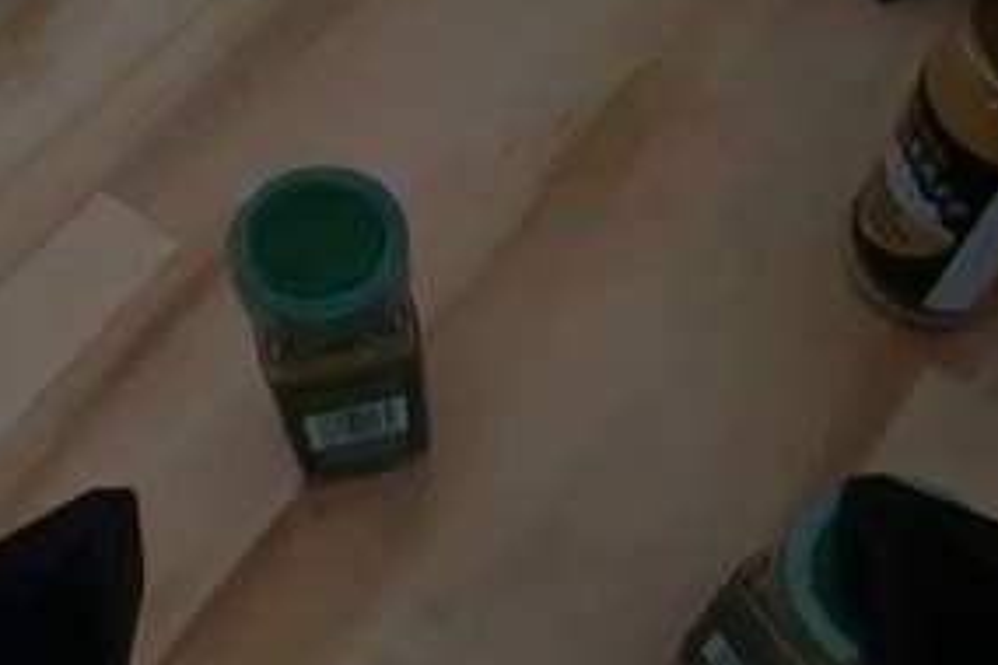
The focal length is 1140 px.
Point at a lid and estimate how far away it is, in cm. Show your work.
Position in the image: (316, 243)
Edges: (229, 246), (407, 246)
Apparent span = 407 - 229 = 178 px
Real span: about 4.4 cm
Depth = focal length * real span / apparent span = 1140 * 4.4 / 178 = 28.2 cm
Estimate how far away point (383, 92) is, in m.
0.435
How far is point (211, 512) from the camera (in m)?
0.362
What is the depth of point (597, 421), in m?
0.368
